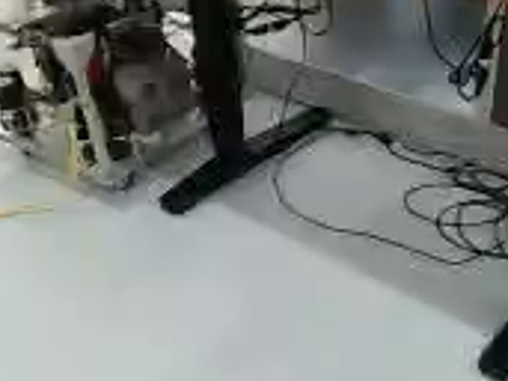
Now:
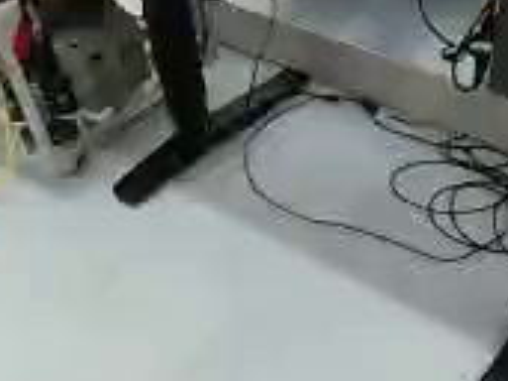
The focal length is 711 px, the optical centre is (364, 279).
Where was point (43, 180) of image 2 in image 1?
[99, 192]
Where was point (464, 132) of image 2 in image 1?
[469, 160]
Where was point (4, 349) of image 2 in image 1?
[63, 327]
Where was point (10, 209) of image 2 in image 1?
[68, 217]
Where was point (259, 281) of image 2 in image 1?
[287, 277]
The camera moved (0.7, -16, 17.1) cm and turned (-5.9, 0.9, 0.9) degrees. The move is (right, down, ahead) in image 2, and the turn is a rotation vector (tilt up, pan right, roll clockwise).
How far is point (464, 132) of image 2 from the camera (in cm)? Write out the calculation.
In image 1: (469, 160)
Lens distortion: small
Without the rotation = (469, 160) rotated by (5.9, -0.9, -0.9) degrees = (457, 82)
Shift in y = 82 - 132 = -50 px
Pixels from centre = 82 - 279 = -197 px
Depth = (focal length × move down - pixels from centre × move ahead) / shift = (711 × (-16) - (-197) × 17.1) / (-50) = (-11376 - (-3368.7)) / (-50) = -8007.3 / (-50) = 160.1 cm
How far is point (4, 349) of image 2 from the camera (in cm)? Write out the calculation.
In image 1: (63, 327)
Lens distortion: small
Without the rotation = (63, 327) rotated by (5.9, -0.9, -0.9) degrees = (51, 259)
Shift in y = 259 - 349 = -90 px
Pixels from centre = 259 - 279 = -20 px
Depth = (focal length × move down - pixels from centre × move ahead) / shift = (711 × (-16) - (-20) × 17.1) / (-90) = (-11376 - (-342)) / (-90) = -11034 / (-90) = 122.6 cm
